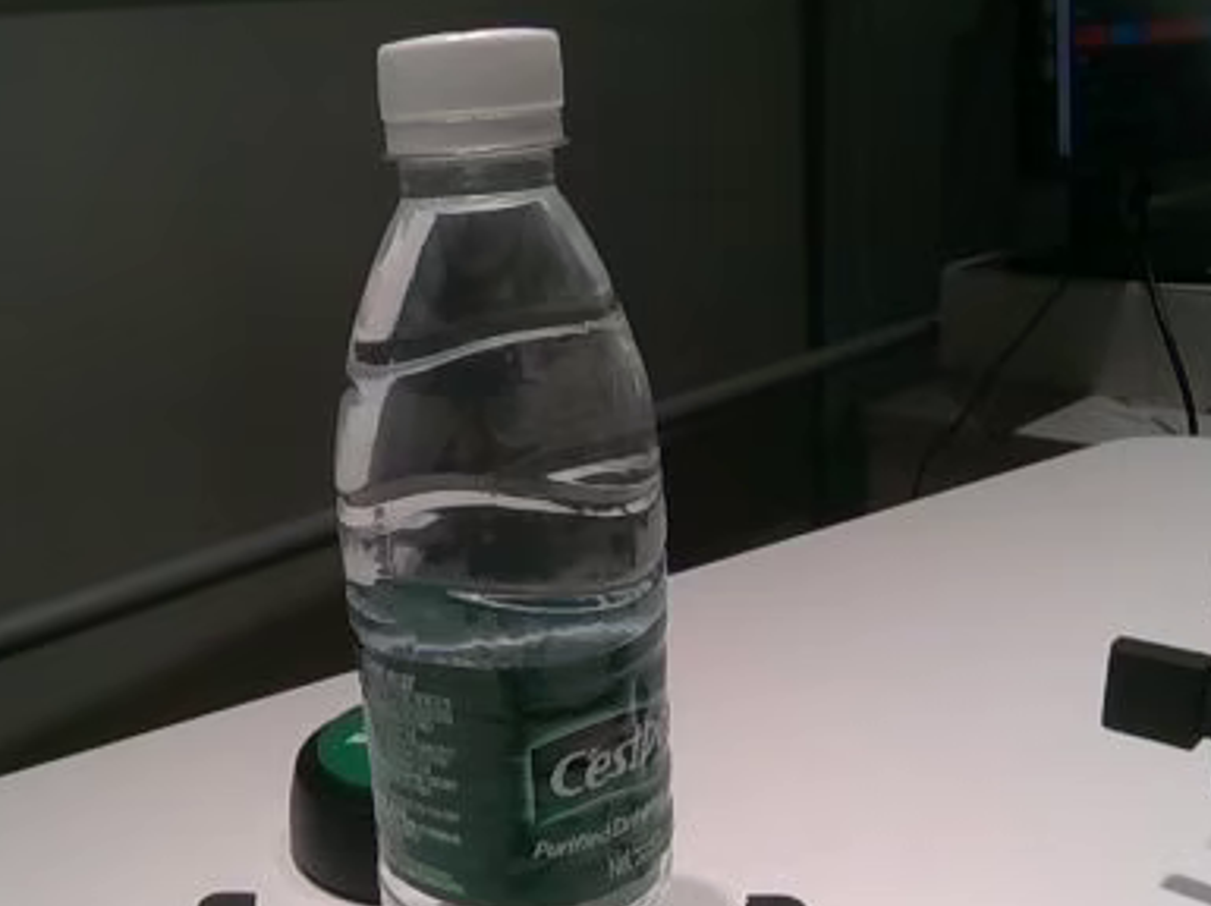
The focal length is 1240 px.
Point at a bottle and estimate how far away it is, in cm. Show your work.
Position in the image: (498, 486)
Edges: (350, 605), (663, 579)
Size in pixels = sqrt((663 - 350)**2 + (605 - 579)**2) = 314 px
True size ~ 6.2 cm
Depth = focal length * true size / size in pixels = 1240 * 6.2 / 314 = 24.5 cm
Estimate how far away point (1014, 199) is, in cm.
125.8
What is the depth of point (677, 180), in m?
1.149
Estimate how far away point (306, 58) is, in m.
0.913
